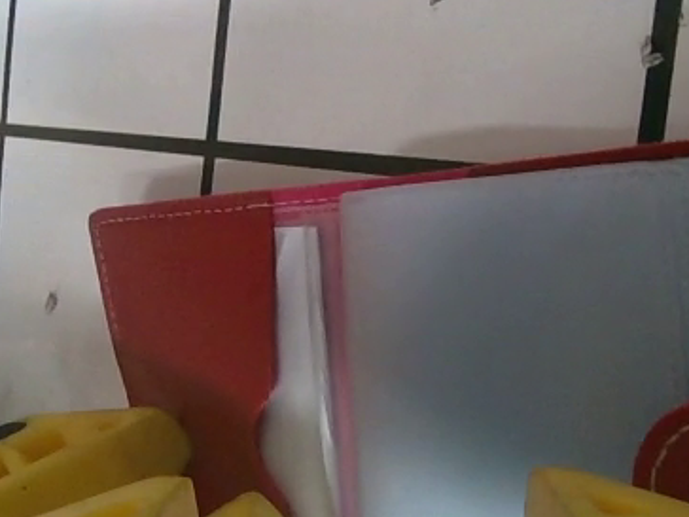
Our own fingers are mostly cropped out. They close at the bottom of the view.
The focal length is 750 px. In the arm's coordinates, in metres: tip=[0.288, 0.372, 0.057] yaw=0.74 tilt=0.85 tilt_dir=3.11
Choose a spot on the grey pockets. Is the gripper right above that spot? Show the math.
Grey pockets: at (551, 343)
Going straight down, the gripper lands at: (481, 468)
Offset right in the picture ≈ 0.013 m
Offset up in the picture ≈ 0.019 m
Picture right, in the arm's axes = (cos(yaw), sin(yaw)) = (cos(0.74), sin(0.74)) = (0.738, 0.674)
Picture up, in the arm's axes = (-sin(yaw), cos(yaw)) = (-0.674, 0.738)
Move = offset right · picture right + offset up · picture up = 0.013 · (0.738, 0.674) + 0.019 · (-0.674, 0.738) = (-0.003, 0.023) m
New position = tip + move = (0.288, 0.372) + (-0.003, 0.023) = (0.285, 0.395) m
Distance to move = √((-0.003)² + 0.023²) = 0.023 m
Lined up (within 0.02 m)? 0.023 ≥ 0.02, so no
